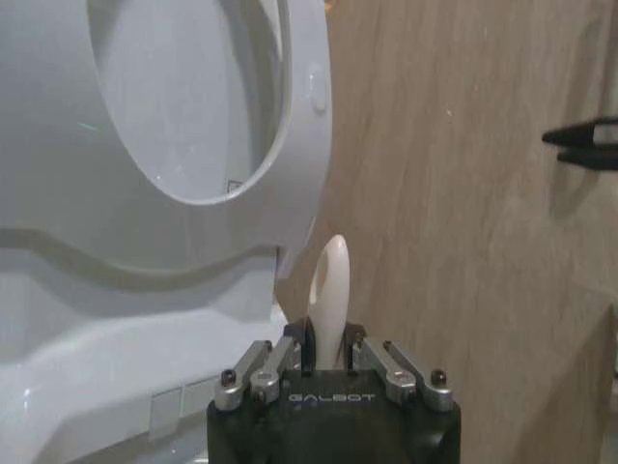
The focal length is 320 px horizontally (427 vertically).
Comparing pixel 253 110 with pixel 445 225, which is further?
pixel 445 225

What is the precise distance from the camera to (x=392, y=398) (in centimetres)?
11.8

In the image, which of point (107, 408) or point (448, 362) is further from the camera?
point (448, 362)

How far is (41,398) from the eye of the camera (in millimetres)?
248

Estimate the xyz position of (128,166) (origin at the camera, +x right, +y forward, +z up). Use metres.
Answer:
(-0.153, 0.256, 0.043)

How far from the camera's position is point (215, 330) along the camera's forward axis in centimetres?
39.8

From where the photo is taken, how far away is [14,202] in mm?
221

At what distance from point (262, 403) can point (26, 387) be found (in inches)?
9.74

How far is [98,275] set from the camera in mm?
296

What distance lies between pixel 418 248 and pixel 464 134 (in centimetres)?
19.3

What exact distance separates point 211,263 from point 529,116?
570mm

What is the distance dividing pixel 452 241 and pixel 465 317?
0.373 feet

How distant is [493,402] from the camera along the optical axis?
572 millimetres

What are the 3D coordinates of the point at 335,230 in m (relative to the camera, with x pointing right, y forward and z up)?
(0.054, 0.791, 0.012)

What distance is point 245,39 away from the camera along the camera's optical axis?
0.44 m

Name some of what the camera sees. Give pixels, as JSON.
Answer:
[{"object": "toilet brush", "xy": [329, 290]}]

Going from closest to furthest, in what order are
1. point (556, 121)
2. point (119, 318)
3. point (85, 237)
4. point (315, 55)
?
point (85, 237)
point (119, 318)
point (315, 55)
point (556, 121)

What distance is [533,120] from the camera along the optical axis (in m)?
0.55
